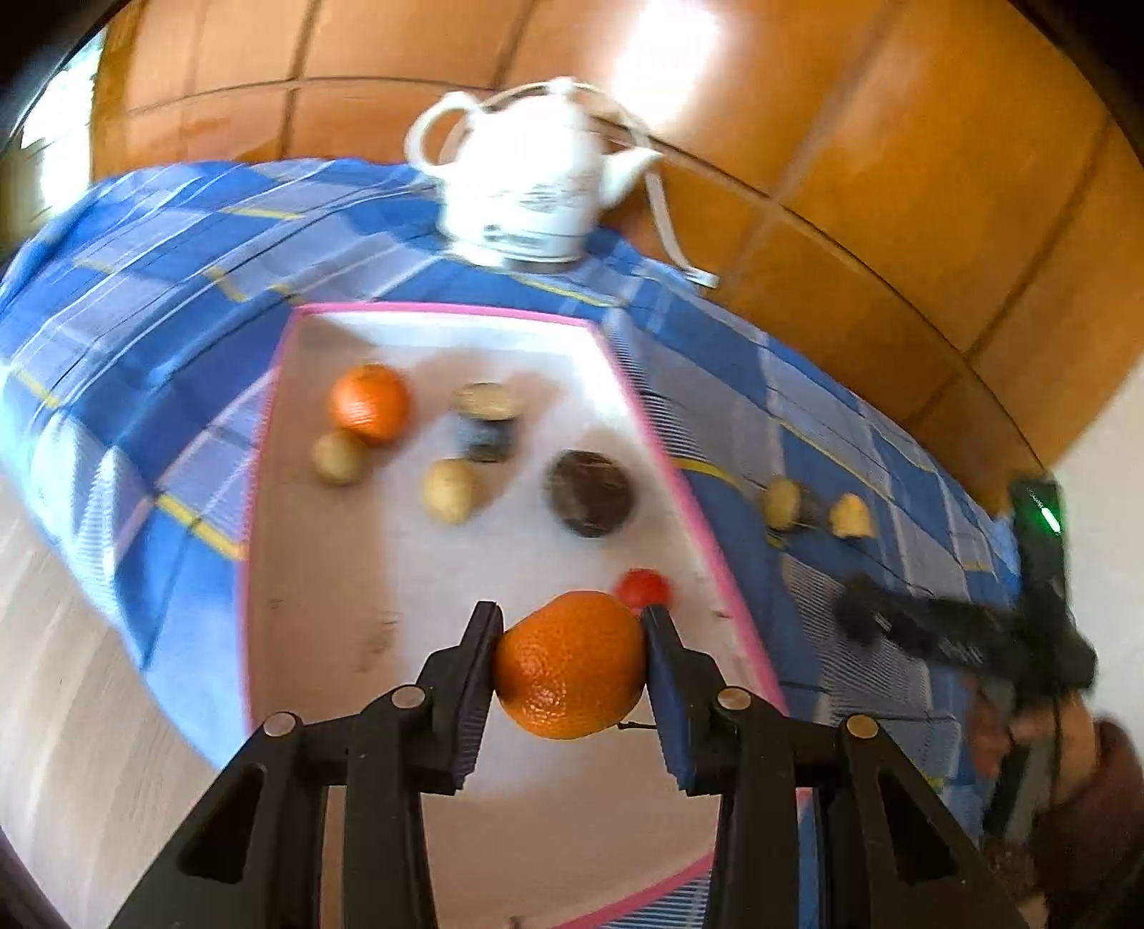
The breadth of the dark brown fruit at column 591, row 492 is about 4 cm.
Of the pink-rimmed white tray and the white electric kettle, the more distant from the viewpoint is the white electric kettle.
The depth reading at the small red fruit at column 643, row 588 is 18 cm.
